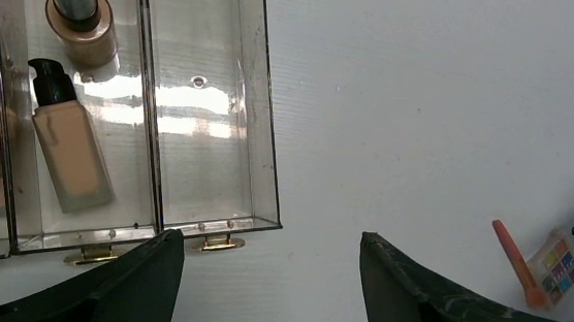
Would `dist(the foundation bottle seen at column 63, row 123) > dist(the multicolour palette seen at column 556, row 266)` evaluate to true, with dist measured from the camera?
no
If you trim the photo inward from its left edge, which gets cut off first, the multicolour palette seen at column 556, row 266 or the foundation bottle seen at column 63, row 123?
the foundation bottle
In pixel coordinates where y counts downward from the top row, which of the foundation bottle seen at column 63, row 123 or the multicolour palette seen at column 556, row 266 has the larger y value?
the multicolour palette
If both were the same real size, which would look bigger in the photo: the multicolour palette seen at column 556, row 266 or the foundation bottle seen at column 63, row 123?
the foundation bottle
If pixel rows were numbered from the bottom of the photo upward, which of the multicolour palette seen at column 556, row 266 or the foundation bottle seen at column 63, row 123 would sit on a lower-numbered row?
the multicolour palette
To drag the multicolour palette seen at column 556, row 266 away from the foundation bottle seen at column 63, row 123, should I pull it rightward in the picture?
yes
